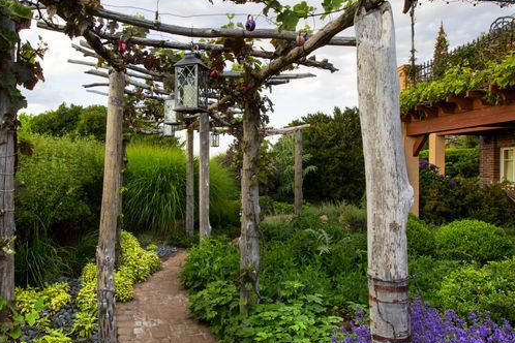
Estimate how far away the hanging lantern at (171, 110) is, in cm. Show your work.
Opposite edges: (171, 97), (171, 125)
Physical span ≈ 39.2 cm
Span in the image = 125 - 97 = 28 px
Focal length ≈ 420 px
Depth = focal length × physical span / span in the image = 420 × 39.2 / 28 = 588.0 cm
